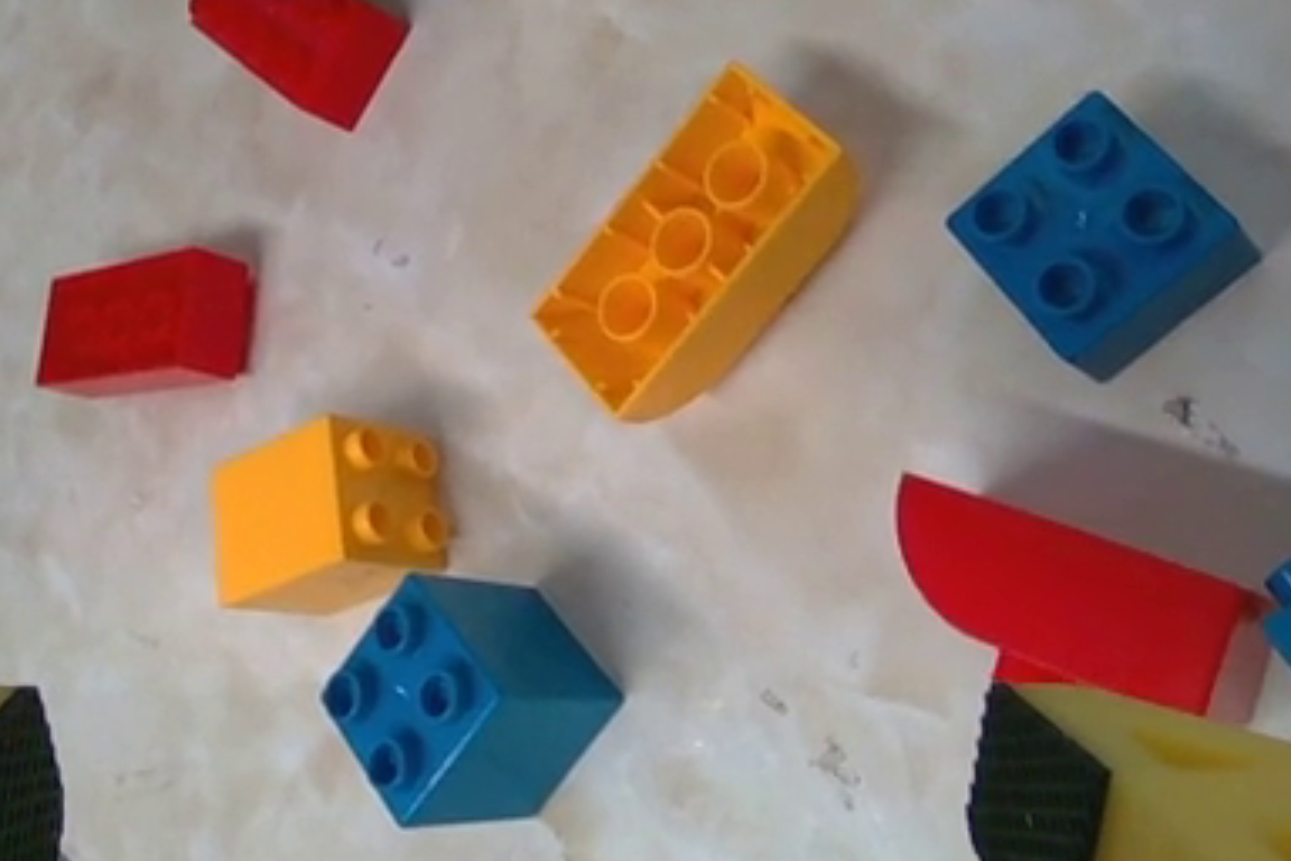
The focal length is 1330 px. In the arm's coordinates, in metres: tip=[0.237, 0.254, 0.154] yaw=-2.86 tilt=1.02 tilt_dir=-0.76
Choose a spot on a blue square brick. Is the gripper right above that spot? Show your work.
Blue square brick: at (1097, 237)
Spot straight below the gripper: (1121, 762)
Gap right in the picture ≈ 0.014 m
Gap up in the picture ≈ 0.074 m
Picture right, in the arm's axes = (cos(yaw), sin(yaw)) = (cos(-2.86), sin(-2.86)) = (-0.961, -0.278)
Picture up, in the arm's axes = (-sin(yaw), cos(yaw)) = (0.278, -0.961)
Move = gap right × picture right + gap up × picture up = 0.014 × (-0.961, -0.278) + 0.074 × (0.278, -0.961) = (0.007, -0.075) m
Target = tip + move = (0.237, 0.254) + (0.007, -0.075) = (0.244, 0.179) m
Length of the move = √(0.007² + (-0.075)²) = 0.075 m
Lined up (within 0.02 m)? 0.075 ≥ 0.02, so no
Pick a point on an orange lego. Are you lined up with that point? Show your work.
Orange lego: at (748, 203)
Spot straight below the gripper: (1121, 762)
Gap right in the picture ≈ -0.042 m
Gap up in the picture ≈ 0.095 m
Picture right, in the arm's axes = (cos(yaw), sin(yaw)) = (cos(-2.86), sin(-2.86)) = (-0.961, -0.278)
Picture up, in the arm's axes = (-sin(yaw), cos(yaw)) = (0.278, -0.961)
Move = gap right × picture right + gap up × picture up = -0.042 × (-0.961, -0.278) + 0.095 × (0.278, -0.961) = (0.067, -0.080) m
Target = tip + move = (0.237, 0.254) + (0.067, -0.080) = (0.304, 0.174) m
Length of the move = √(0.067² + (-0.080)²) = 0.104 m
Lined up (within 0.02 m)? 0.104 ≥ 0.02, so no
